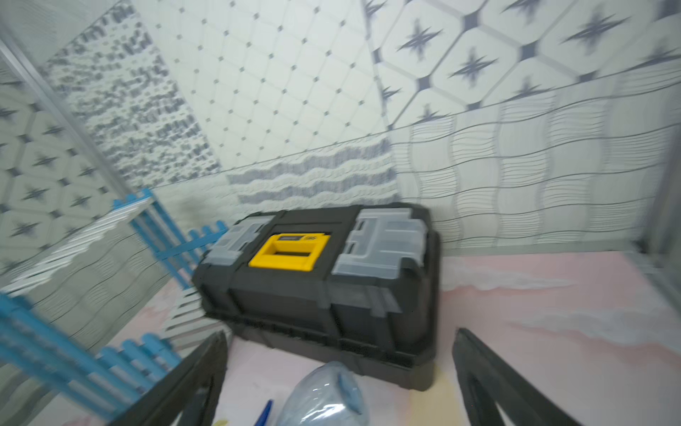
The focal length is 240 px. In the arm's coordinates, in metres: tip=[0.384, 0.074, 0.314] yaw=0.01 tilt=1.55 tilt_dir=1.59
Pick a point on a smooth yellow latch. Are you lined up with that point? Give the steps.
Smooth yellow latch: at (289, 250)
Where the gripper would land, going straight down: below the picture
Offset right in the picture: about -0.119 m
Offset up in the picture: about 0.249 m
Picture right, in the arm's axes = (cos(yaw), sin(yaw)) = (cos(0.01), sin(0.01)) = (1.000, 0.010)
Picture up, in the arm's axes = (-sin(yaw), cos(yaw)) = (-0.010, 1.000)
Move = offset right * picture right + offset up * picture up = -0.119 * (1.000, 0.010) + 0.249 * (-0.010, 1.000) = (-0.121, 0.248) m
Goal = tip + move = (0.384, 0.074) + (-0.121, 0.248) = (0.263, 0.322) m
Length of the move = sqrt((-0.121)^2 + 0.248^2) = 0.276 m
Lined up (within 0.02 m)? 0.276 >= 0.02, so no
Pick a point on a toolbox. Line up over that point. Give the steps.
Toolbox: at (324, 306)
Where the gripper would land, going straight down: below the picture
Offset right in the picture: about -0.054 m
Offset up in the picture: about 0.130 m
Picture right, in the arm's axes = (cos(yaw), sin(yaw)) = (cos(0.01), sin(0.01)) = (1.000, 0.010)
Picture up, in the arm's axes = (-sin(yaw), cos(yaw)) = (-0.010, 1.000)
Move = offset right * picture right + offset up * picture up = -0.054 * (1.000, 0.010) + 0.130 * (-0.010, 1.000) = (-0.055, 0.129) m
Goal = tip + move = (0.384, 0.074) + (-0.055, 0.129) = (0.329, 0.203) m
Length of the move = sqrt((-0.055)^2 + 0.129^2) = 0.140 m
Lined up before the move (within 0.02 m)? 0.140 >= 0.02, so no
